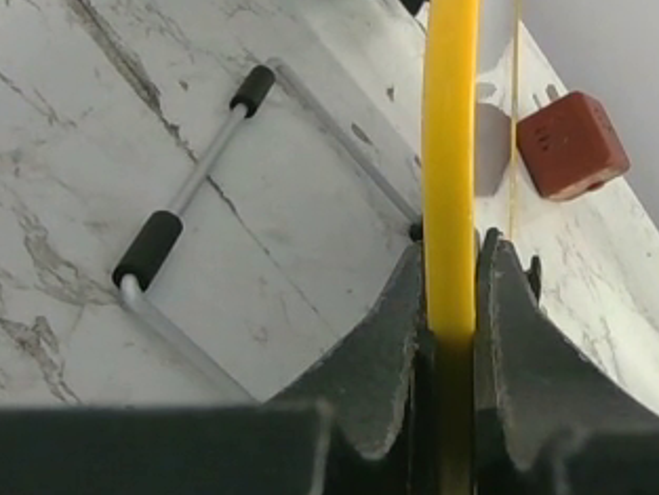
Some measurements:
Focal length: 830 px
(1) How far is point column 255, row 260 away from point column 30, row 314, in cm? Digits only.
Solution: 8.9
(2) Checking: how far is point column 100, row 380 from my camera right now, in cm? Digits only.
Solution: 22.5
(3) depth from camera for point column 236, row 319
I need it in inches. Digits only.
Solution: 10.7
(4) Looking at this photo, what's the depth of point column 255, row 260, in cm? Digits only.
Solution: 29.2
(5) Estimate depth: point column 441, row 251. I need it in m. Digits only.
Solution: 0.096
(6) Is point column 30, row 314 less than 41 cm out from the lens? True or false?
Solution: True
